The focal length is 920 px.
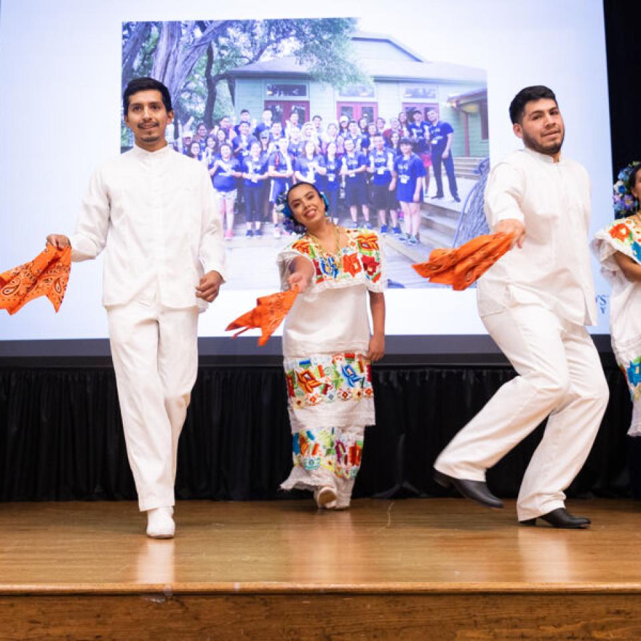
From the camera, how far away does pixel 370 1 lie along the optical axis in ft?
15.8

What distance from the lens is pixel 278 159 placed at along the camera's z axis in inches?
187

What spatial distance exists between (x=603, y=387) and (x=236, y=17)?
9.00 feet

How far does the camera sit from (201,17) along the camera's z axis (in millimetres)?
4816

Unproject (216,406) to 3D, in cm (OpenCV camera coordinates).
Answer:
(-54, 45, 472)

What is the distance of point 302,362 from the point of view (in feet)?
13.6

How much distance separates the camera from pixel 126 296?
3373mm

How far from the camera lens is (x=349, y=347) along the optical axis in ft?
13.7

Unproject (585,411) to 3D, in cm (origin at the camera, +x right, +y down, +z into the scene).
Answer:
(99, 34, 343)

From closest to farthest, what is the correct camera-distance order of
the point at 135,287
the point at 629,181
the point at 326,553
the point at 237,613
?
the point at 237,613 → the point at 326,553 → the point at 135,287 → the point at 629,181

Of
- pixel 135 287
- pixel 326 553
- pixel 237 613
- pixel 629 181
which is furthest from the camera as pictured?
pixel 629 181

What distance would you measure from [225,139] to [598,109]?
1.93m

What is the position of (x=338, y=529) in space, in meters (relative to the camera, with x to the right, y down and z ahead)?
(0.07, 0.77, 3.39)

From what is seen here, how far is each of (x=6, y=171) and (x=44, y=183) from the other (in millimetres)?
214

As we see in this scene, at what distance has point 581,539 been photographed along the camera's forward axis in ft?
10.00

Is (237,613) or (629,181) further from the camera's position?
(629,181)

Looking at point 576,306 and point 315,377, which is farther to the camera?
point 315,377

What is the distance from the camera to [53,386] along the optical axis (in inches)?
188

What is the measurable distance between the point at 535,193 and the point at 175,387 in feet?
5.01

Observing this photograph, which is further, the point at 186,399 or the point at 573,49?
the point at 573,49

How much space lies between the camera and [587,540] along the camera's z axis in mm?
3012

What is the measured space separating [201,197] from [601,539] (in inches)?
76.3

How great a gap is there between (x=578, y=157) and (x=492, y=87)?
0.57 metres
